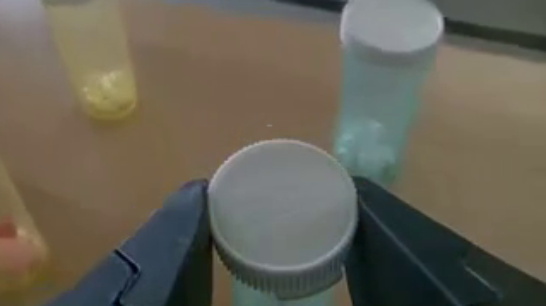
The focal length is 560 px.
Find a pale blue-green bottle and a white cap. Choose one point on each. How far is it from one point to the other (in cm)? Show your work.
Pale blue-green bottle: at (391, 26), depth ~ 14.6 cm
White cap: at (283, 197), depth ~ 9.4 cm
Gap in the image plane ~ 5.0 cm
Depth gap = 14.6 - 9.4 = 5.2 cm
Straight-line distance = sqrt(gap in the image plane**2 + depth gap**2) = sqrt(5.0**2 + 5.2**2) = 7.2 cm
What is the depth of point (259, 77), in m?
0.23
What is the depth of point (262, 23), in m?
0.25
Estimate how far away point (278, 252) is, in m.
0.09
